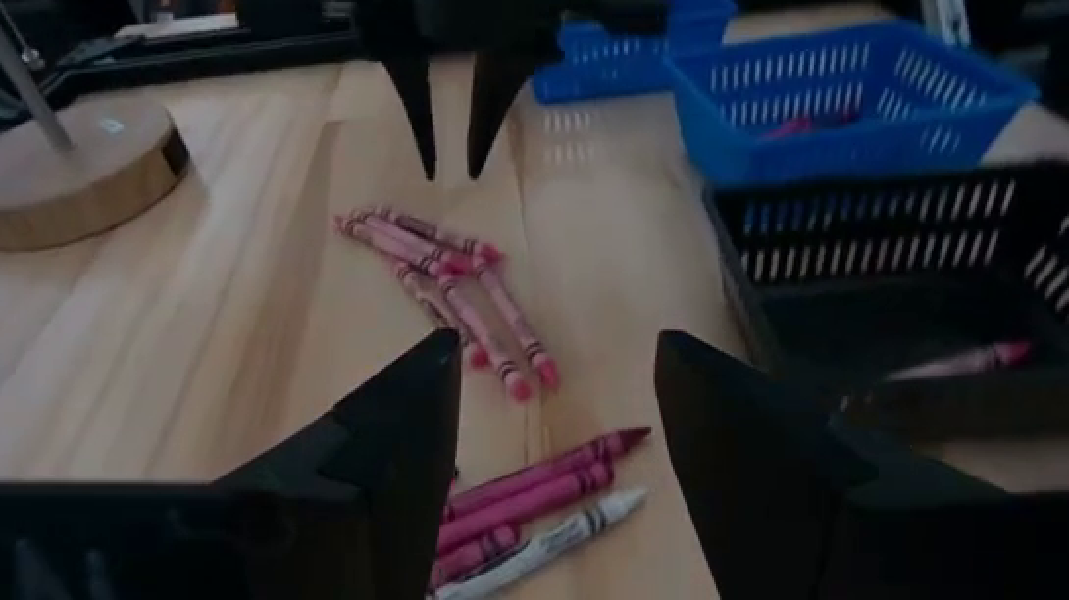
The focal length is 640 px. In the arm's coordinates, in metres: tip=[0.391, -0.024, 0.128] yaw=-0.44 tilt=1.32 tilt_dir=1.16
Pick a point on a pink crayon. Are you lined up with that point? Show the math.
Pink crayon: pixel (577, 483)
Where the gripper would land if it went straight down: below the image
Error right in the image ≈ 0.003 m
Error up in the image ≈ 0.060 m
Image right, in the arm's axes = (cos(yaw), sin(yaw)) = (cos(-0.44), sin(-0.44)) = (0.905, -0.426)
Image up, in the arm's axes = (-sin(yaw), cos(yaw)) = (0.426, 0.905)
Move = error right * image right + error up * image up = 0.003 * (0.905, -0.426) + 0.060 * (0.426, 0.905) = (0.028, 0.053) m
Goal = tip + move = (0.391, -0.024) + (0.028, 0.053) = (0.419, 0.029) m
Length of the move = sqrt(0.028^2 + 0.053^2) = 0.060 m
Lined up (within 0.02 m)? 0.060 >= 0.02, so no
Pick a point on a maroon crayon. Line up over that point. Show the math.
Maroon crayon: pixel (469, 557)
Where the gripper would land if it went straight down: below the image
Error right in the image ≈ -0.034 m
Error up in the image ≈ 0.035 m
Image right, in the arm's axes = (cos(yaw), sin(yaw)) = (cos(-0.44), sin(-0.44)) = (0.905, -0.426)
Image up, in the arm's axes = (-sin(yaw), cos(yaw)) = (0.426, 0.905)
Move = error right * image right + error up * image up = -0.034 * (0.905, -0.426) + 0.035 * (0.426, 0.905) = (-0.016, 0.046) m
Goal = tip + move = (0.391, -0.024) + (-0.016, 0.046) = (0.375, 0.022) m
Length of the move = sqrt((-0.016)^2 + 0.046^2) = 0.049 m
Lined up to begin with (within 0.02 m)? 0.049 >= 0.02, so no
